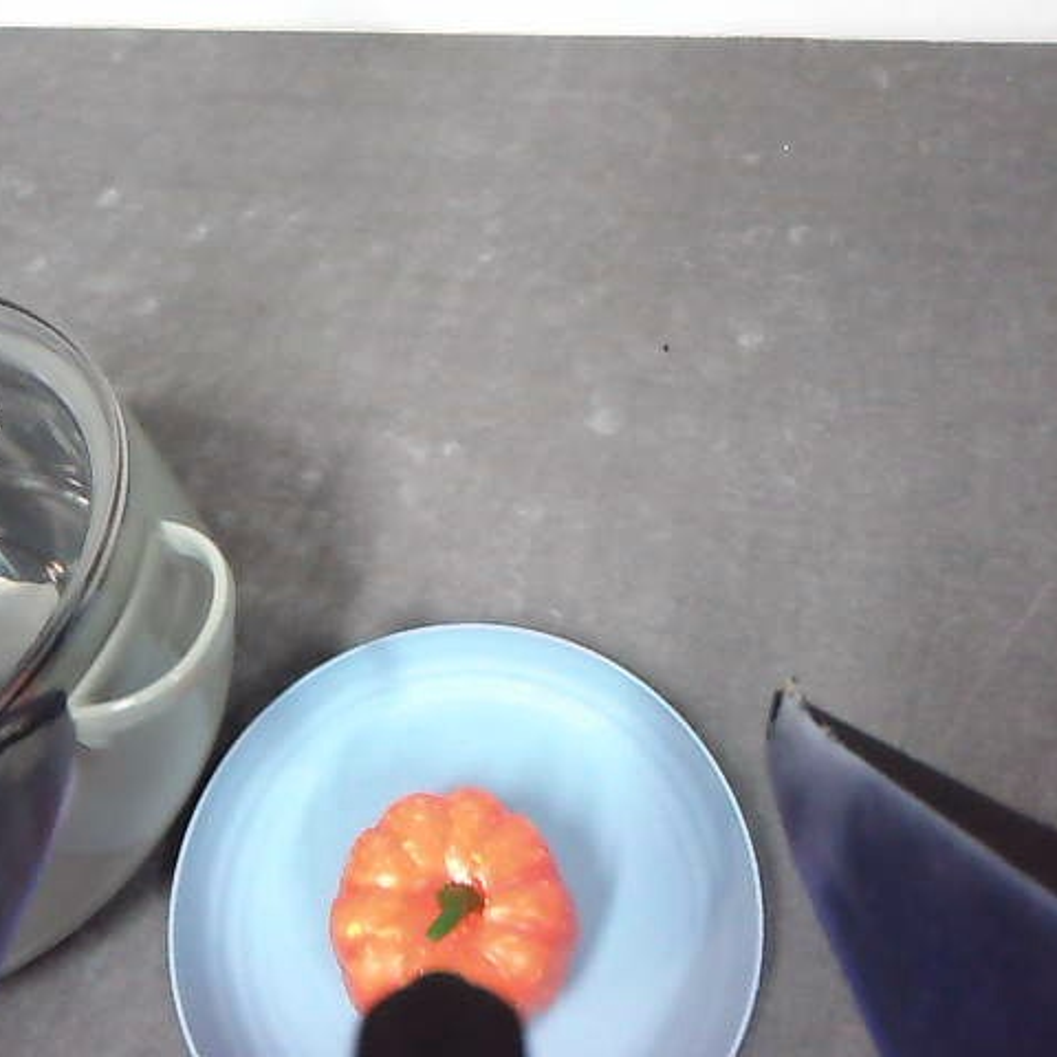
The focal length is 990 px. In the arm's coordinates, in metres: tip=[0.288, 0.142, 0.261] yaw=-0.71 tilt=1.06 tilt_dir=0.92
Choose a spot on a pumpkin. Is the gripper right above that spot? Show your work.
Pumpkin: pixel (452, 892)
Going straight down, the gripper lands: below the image
Gap right in the image ≈ -0.009 m
Gap up in the image ≈ 0.040 m
Image right, in the arm's axes = (cos(yaw), sin(yaw)) = (cos(-0.71), sin(-0.71)) = (0.758, -0.652)
Image up, in the arm's axes = (-sin(yaw), cos(yaw)) = (0.652, 0.758)
Move = gap right × image right + gap up × image up = -0.009 × (0.758, -0.652) + 0.040 × (0.652, 0.758) = (0.019, 0.036) m
Goal = tip + move = (0.288, 0.142) + (0.019, 0.036) = (0.307, 0.178) m
Length of the move = √(0.019² + 0.036²) = 0.041 m
Lined up (within 0.02 m)? 0.041 ≥ 0.02, so no
